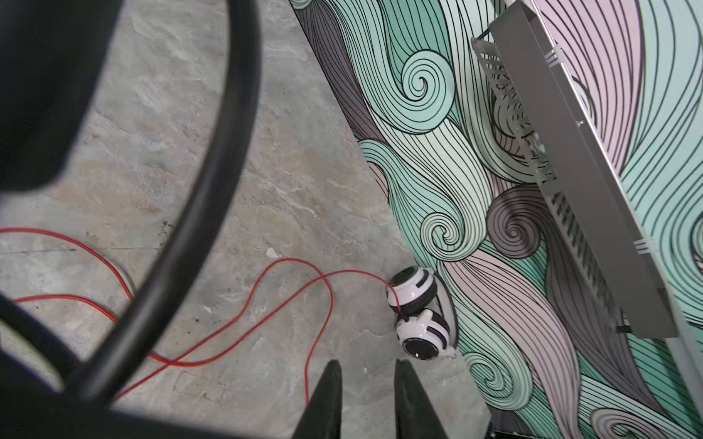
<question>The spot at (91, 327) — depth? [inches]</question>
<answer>12.2 inches</answer>
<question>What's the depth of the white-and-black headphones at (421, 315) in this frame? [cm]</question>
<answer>49.2 centimetres</answer>
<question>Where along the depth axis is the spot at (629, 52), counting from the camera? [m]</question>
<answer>0.349 metres</answer>
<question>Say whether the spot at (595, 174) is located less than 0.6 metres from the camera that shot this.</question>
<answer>Yep</answer>
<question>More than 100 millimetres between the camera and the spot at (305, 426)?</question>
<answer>Nope</answer>
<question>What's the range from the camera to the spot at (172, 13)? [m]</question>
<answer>0.477 metres</answer>
